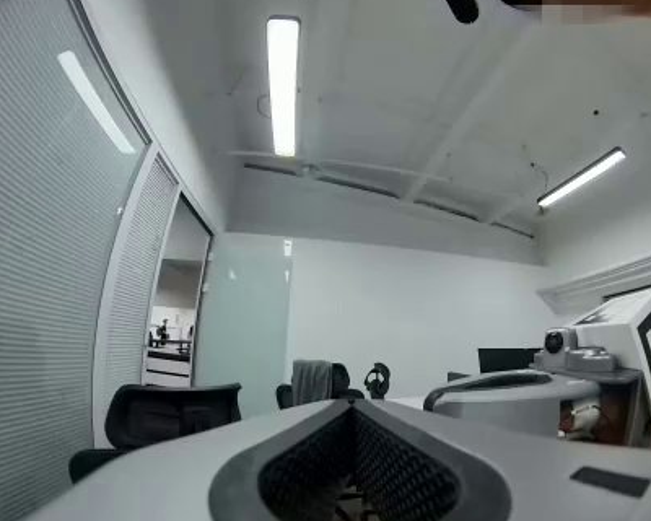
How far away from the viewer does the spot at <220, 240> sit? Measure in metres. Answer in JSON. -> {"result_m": 3.06}
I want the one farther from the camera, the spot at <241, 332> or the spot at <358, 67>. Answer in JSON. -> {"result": "spot at <241, 332>"}
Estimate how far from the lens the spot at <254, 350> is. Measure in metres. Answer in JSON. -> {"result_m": 2.66}
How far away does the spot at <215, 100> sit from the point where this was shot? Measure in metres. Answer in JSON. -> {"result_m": 2.25}
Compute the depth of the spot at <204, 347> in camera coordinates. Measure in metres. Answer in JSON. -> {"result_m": 2.55}
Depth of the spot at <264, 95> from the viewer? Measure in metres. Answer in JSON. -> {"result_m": 2.48}
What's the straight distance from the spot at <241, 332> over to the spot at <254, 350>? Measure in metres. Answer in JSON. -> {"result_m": 0.26}
